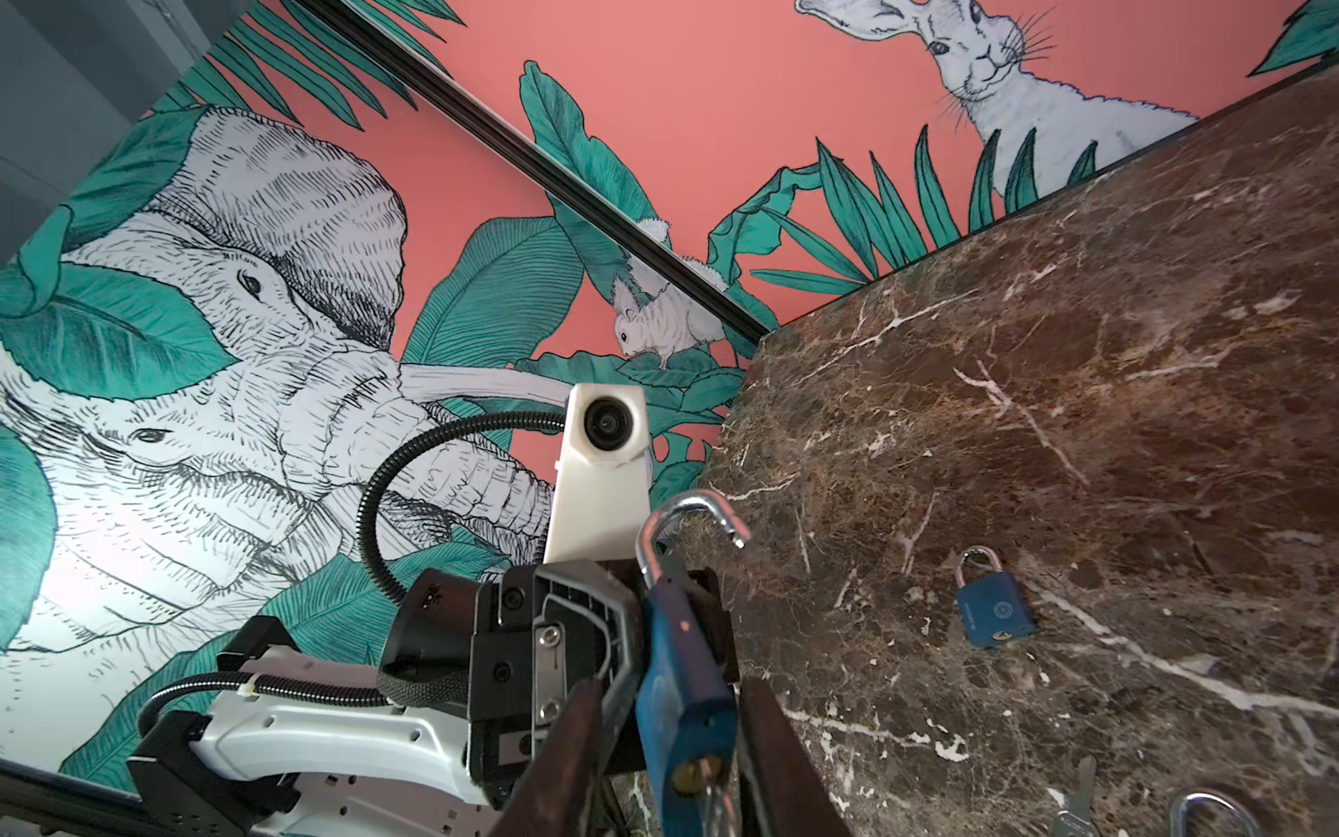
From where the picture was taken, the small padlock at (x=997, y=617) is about 29 centimeters away.
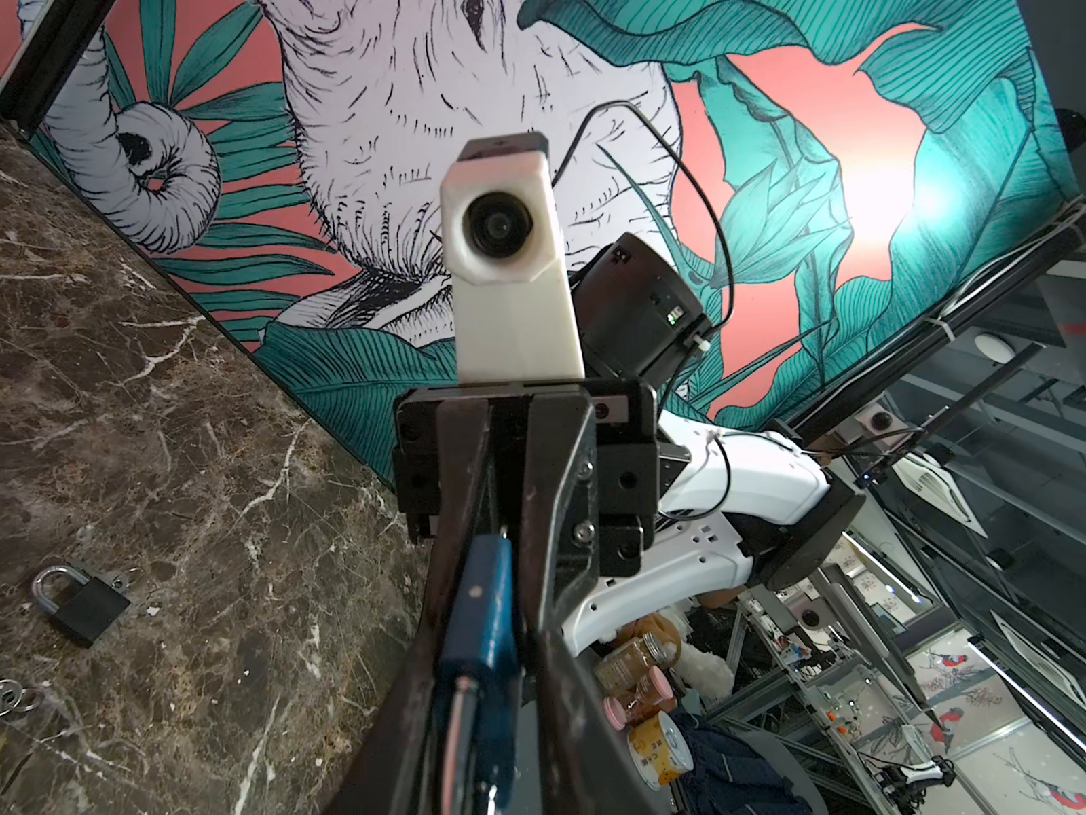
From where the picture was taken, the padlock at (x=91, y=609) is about 28 centimeters away.
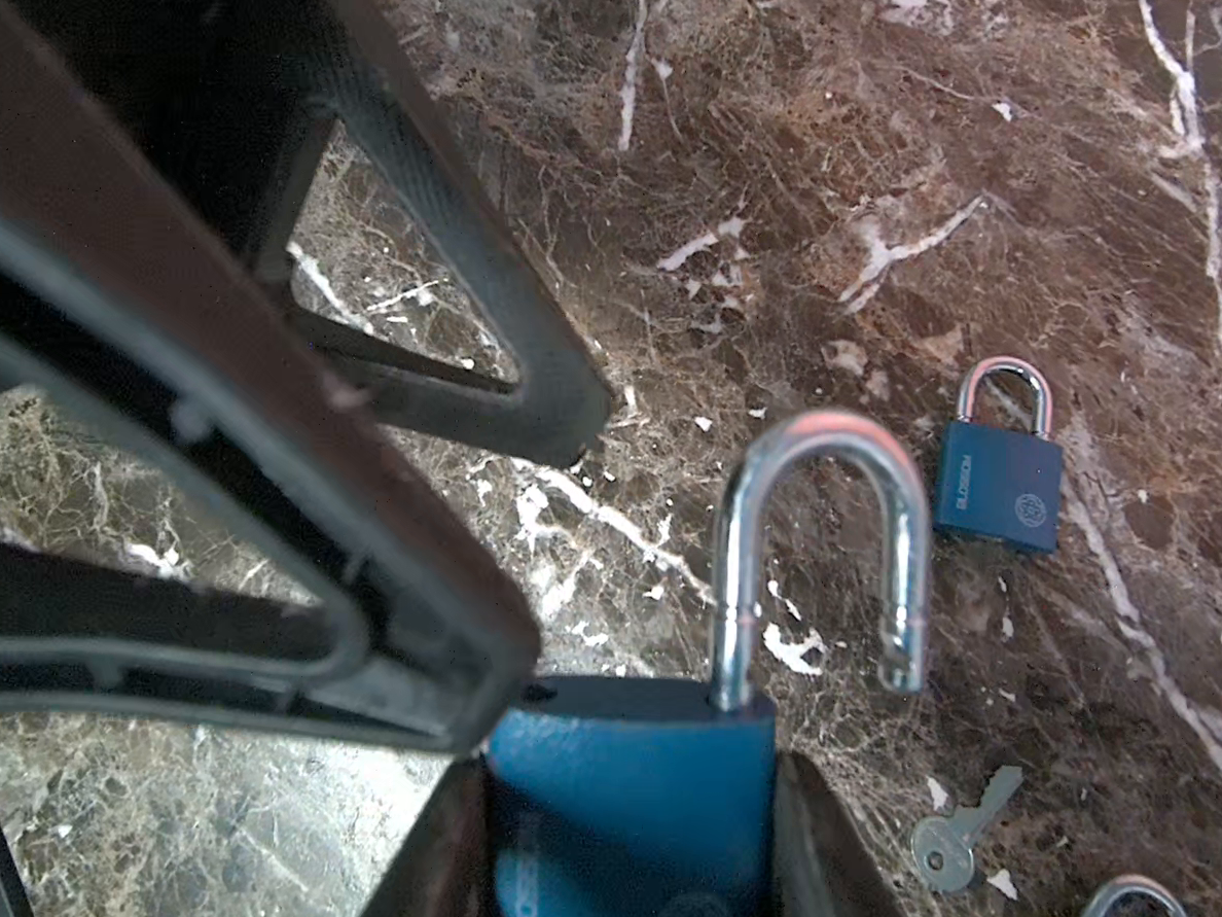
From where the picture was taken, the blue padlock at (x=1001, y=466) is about 23 centimeters away.
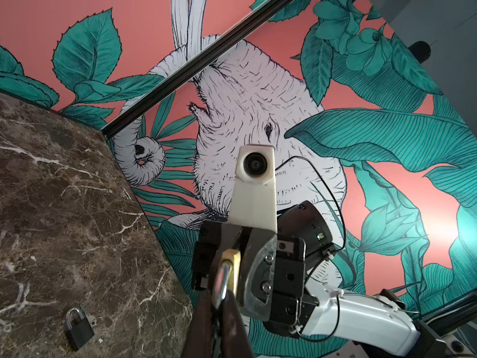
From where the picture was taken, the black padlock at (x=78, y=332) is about 30 centimeters away.
